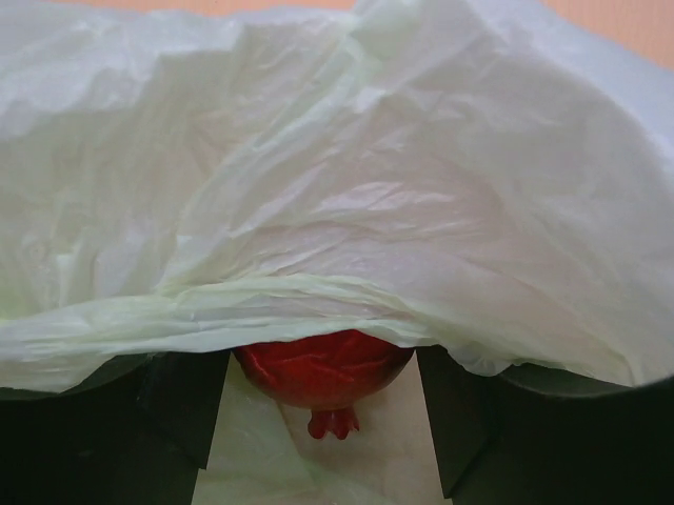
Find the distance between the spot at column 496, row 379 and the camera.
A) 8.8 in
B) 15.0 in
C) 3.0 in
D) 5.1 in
C)
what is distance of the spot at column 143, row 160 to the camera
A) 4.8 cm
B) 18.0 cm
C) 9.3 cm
B)
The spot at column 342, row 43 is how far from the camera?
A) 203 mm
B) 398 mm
A)
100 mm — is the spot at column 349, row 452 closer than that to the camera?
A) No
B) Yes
A)
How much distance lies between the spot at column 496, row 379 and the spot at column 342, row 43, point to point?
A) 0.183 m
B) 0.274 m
A)
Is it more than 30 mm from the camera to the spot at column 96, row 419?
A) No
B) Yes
B)
